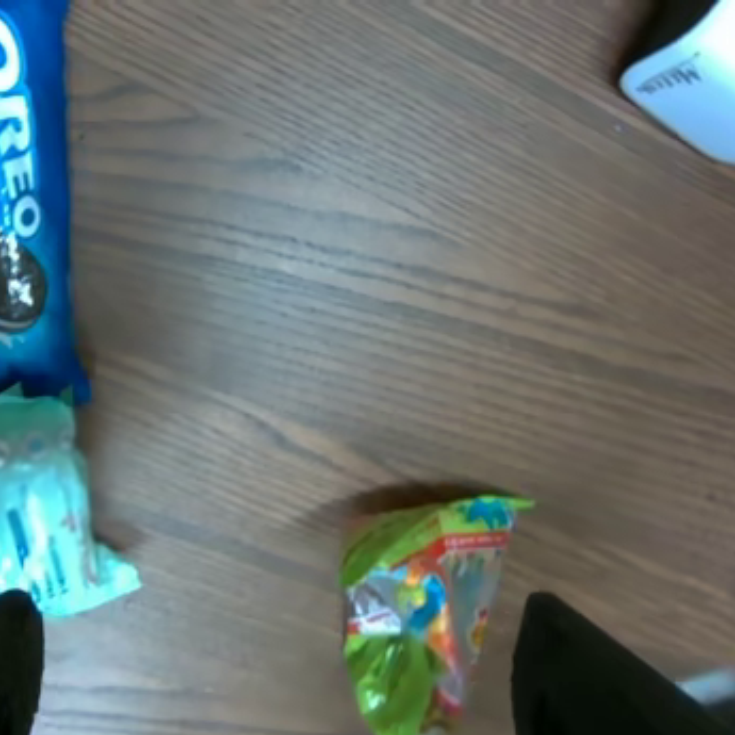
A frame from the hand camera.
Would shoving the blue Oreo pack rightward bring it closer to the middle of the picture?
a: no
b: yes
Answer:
b
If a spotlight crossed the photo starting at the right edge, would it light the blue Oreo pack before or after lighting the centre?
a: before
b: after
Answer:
b
